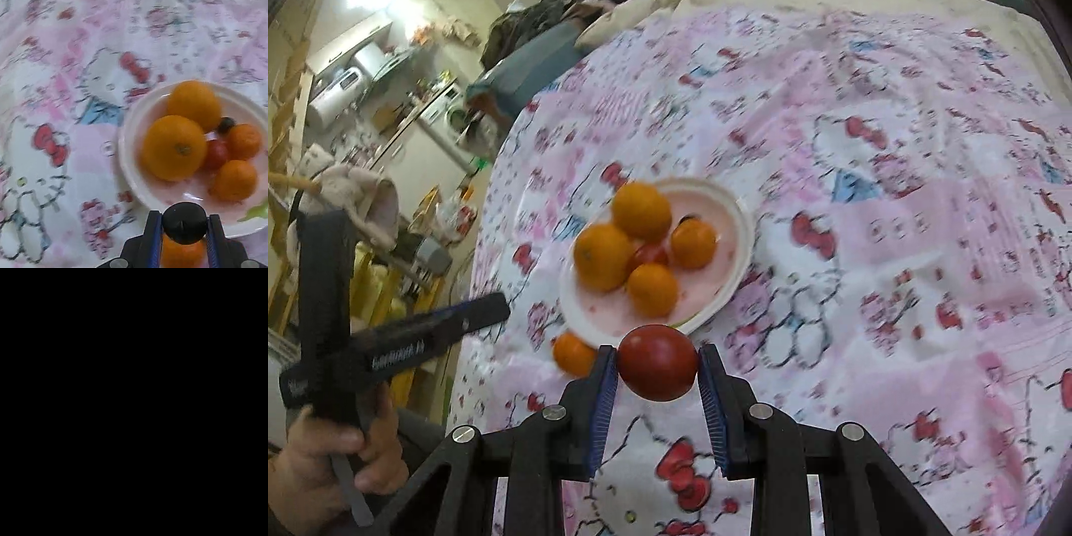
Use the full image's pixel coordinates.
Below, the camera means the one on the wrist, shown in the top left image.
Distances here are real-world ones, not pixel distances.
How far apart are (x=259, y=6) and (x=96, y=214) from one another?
1.768 ft

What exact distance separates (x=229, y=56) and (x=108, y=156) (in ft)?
0.84

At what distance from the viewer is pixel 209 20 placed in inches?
16.24

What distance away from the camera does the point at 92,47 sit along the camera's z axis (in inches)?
12.77

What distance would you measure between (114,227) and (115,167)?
0.192 feet

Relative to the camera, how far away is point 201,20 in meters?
0.40

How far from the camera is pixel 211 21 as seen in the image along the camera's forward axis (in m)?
0.41

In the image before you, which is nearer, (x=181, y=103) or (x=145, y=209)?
(x=145, y=209)

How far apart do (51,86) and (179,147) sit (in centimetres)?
17.4

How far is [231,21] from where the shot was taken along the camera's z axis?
0.42m

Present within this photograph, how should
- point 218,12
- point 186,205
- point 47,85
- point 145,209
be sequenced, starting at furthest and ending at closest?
point 218,12 > point 47,85 > point 145,209 > point 186,205

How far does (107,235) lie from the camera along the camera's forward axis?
19.8 centimetres

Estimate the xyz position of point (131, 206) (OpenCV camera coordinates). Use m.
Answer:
(-0.004, 0.067, 0.214)

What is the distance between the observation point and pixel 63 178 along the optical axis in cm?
21.2

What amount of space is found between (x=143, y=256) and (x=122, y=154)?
14.7 centimetres

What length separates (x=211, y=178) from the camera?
0.788 ft

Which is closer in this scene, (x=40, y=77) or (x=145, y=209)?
(x=145, y=209)

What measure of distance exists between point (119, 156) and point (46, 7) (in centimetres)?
30.7

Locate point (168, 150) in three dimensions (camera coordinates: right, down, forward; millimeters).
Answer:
(30, 15, 205)

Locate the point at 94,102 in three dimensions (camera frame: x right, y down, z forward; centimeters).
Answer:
(-4.7, -3.7, 27.7)

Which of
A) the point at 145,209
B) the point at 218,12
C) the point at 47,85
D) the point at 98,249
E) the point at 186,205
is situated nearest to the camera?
the point at 186,205

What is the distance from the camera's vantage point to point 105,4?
381 mm

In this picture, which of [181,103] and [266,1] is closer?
[181,103]
